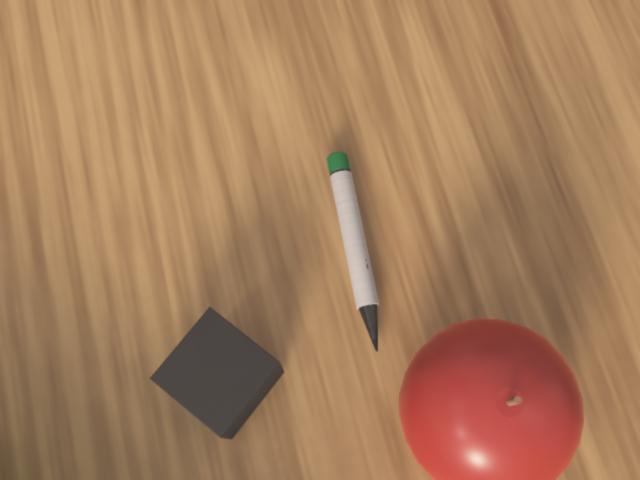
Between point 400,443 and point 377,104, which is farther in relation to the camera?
point 377,104

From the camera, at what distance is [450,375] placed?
9.68 inches

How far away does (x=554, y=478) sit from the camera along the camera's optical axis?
247 millimetres

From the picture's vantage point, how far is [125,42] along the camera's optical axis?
0.354m

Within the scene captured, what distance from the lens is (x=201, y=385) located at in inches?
10.51

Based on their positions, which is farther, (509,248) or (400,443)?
(509,248)

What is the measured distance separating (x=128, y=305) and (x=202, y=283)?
3.5 centimetres

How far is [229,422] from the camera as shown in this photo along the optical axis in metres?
0.263

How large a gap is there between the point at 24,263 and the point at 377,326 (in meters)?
0.166

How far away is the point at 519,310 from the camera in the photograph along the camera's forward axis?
0.312 meters

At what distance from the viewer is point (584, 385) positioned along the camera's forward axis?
30.2cm

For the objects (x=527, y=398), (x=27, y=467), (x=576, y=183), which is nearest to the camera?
(x=527, y=398)

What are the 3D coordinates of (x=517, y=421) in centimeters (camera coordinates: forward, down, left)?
(23.6, 6.2, -6.8)

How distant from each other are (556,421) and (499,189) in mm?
125

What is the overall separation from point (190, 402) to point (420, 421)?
8.8 cm

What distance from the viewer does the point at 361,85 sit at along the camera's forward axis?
34.6 cm

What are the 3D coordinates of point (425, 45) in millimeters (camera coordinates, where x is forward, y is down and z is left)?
(353, -100, -54)
